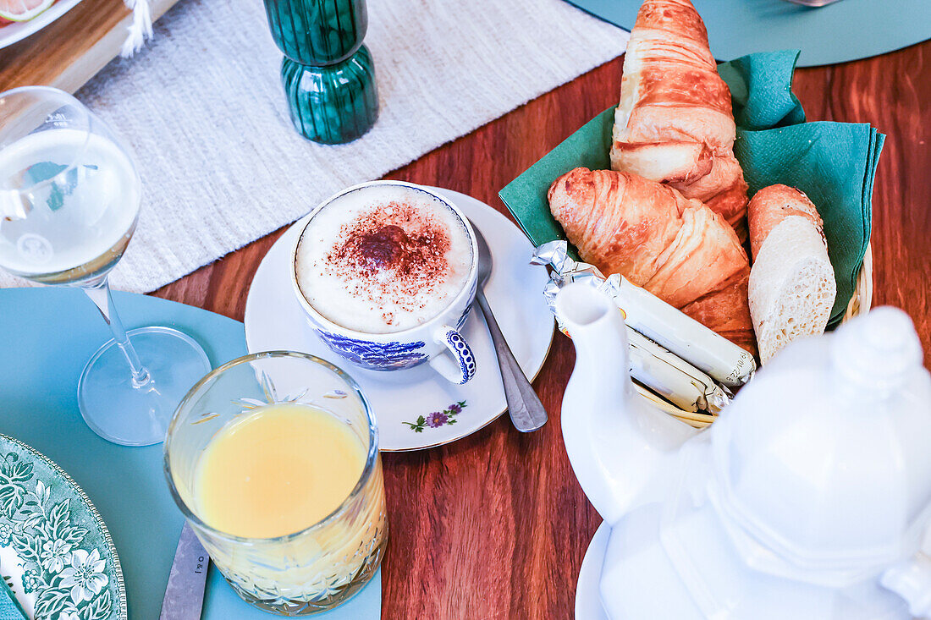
The span of the white saucer @ (424, 381) from edge to edge is 14.9 centimetres.
From the image, the width of the glass of orange juice @ (282, 480) is estimated at 8.4 centimetres.
In this photo, of the white saucer @ (424, 381) and the glass of orange juice @ (282, 480), the one closer to the camera is the glass of orange juice.
